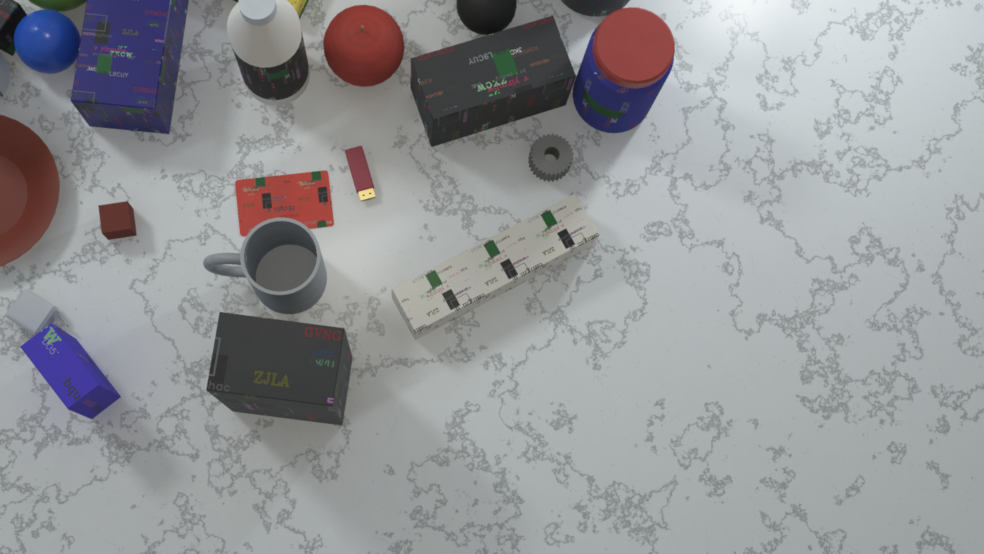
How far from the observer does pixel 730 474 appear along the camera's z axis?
114.1 centimetres

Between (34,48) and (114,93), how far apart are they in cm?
9.1

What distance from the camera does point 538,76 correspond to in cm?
112.8

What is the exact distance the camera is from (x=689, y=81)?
121.9 centimetres

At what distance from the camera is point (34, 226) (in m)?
1.132

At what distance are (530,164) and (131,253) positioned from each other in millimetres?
373

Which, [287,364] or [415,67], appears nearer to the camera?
[287,364]

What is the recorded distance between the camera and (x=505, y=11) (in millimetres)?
1172

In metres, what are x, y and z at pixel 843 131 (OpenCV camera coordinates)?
(0.338, -0.140, 1.218)

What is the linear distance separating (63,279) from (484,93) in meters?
0.413

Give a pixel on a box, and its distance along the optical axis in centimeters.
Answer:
(491,81), 112.4 centimeters

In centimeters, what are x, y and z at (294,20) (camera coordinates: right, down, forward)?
(-16.8, -21.8, 108.0)

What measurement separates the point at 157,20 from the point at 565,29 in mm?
381

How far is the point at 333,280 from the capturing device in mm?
1155

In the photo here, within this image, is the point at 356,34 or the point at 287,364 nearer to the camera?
the point at 287,364

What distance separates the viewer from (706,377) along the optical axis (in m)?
1.158

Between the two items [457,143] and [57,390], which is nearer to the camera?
[57,390]

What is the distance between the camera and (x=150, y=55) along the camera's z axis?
3.661ft

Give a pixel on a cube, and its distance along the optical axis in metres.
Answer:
[117,220], 1.127 metres
